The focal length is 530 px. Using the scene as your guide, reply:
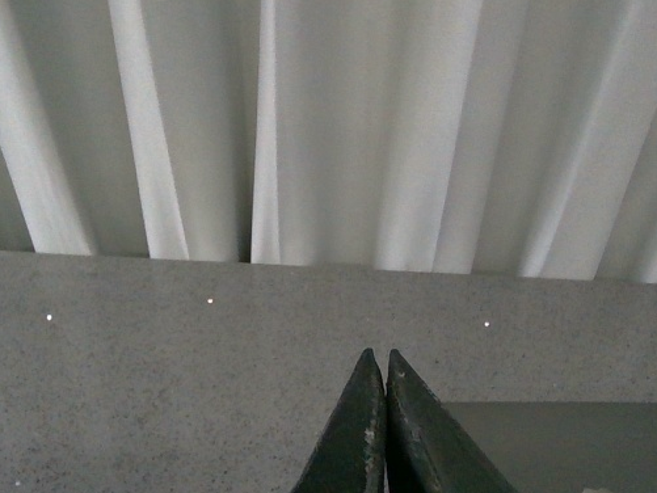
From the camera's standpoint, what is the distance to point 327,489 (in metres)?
0.064

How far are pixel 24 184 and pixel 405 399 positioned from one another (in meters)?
0.624

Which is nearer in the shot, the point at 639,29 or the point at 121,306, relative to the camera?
the point at 639,29

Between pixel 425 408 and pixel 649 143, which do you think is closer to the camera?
pixel 425 408

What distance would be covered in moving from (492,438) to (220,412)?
22.9 centimetres

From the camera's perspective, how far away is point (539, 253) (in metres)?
0.644

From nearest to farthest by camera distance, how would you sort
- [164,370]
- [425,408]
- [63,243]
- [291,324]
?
[425,408] < [164,370] < [291,324] < [63,243]

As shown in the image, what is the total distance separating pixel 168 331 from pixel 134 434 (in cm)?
13.1

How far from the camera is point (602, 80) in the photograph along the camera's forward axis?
0.521 meters

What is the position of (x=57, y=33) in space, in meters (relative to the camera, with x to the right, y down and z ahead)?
(-0.270, -0.212, 0.518)

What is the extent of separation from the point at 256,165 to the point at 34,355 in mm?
291

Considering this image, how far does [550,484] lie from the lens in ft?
1.280

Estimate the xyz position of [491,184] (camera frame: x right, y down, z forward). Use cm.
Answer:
(18.6, -7.1, 60.2)

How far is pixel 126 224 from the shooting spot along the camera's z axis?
2.126 feet

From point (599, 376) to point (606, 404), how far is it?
0.045 metres

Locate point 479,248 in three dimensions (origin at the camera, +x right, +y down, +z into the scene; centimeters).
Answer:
(18.7, 0.3, 65.2)

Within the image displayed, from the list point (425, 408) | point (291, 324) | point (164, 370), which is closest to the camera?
point (425, 408)

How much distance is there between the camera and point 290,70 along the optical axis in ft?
1.677

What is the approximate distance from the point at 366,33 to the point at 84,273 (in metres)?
0.416

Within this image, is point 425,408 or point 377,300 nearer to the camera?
point 425,408

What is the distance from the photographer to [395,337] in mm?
543

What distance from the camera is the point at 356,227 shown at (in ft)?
2.148

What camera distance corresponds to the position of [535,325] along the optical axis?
1.879ft
